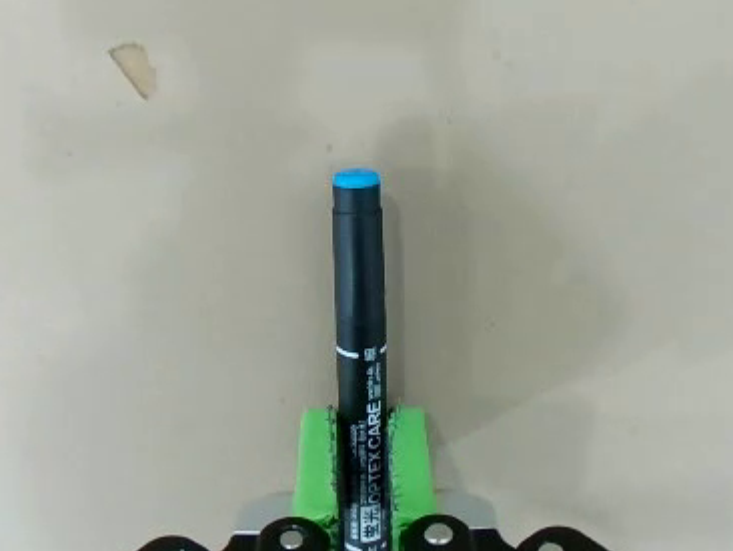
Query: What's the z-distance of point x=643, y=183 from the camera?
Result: 0.14 m, roughly.
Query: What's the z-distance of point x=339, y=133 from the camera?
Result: 0.14 m, roughly.
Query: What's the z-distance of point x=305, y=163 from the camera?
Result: 0.14 m, roughly.
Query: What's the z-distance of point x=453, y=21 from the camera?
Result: 0.13 m, roughly.
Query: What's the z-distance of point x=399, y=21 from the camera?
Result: 0.13 m, roughly.
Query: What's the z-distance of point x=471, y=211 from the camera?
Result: 0.15 m, roughly.
